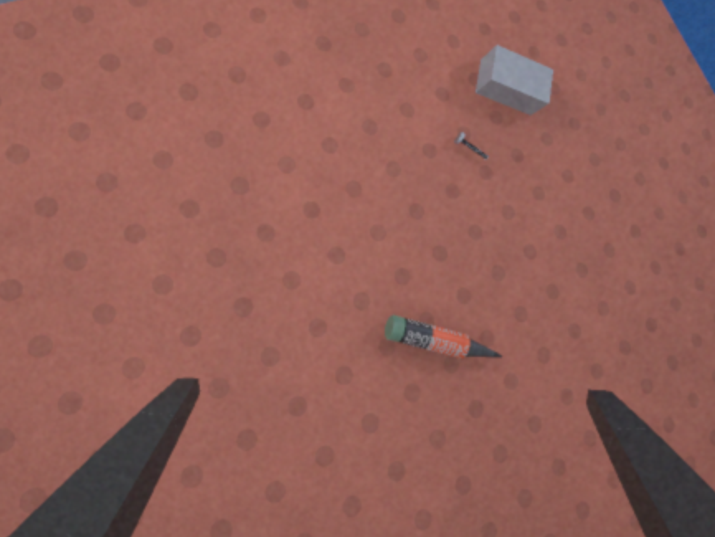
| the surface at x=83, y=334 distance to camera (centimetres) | 30.6 |
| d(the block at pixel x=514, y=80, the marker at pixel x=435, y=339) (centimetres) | 20.4 |
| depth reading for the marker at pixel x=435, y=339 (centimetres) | 35.6 |
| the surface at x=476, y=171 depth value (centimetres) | 40.4 |
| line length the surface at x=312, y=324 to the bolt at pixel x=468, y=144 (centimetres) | 17.5 |
